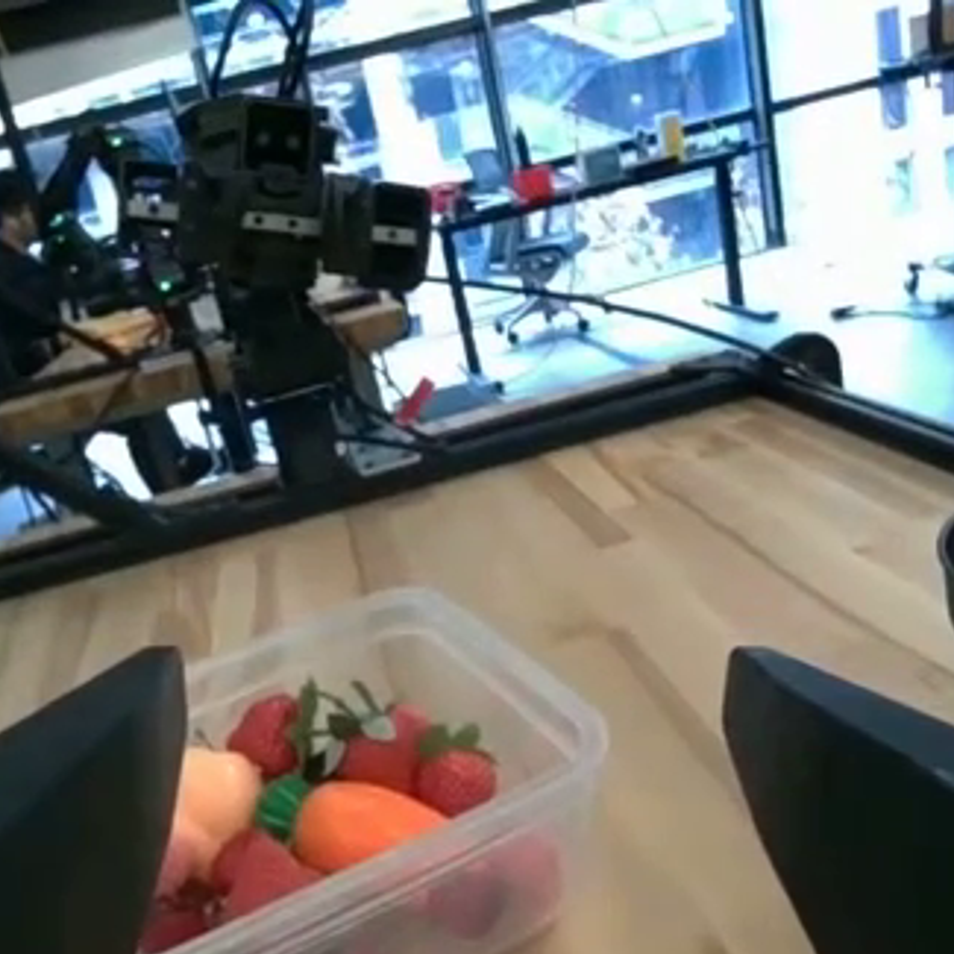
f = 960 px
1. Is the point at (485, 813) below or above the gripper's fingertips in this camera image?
below
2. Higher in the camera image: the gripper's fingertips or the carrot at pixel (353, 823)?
the gripper's fingertips
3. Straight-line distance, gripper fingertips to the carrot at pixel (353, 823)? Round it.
23 centimeters
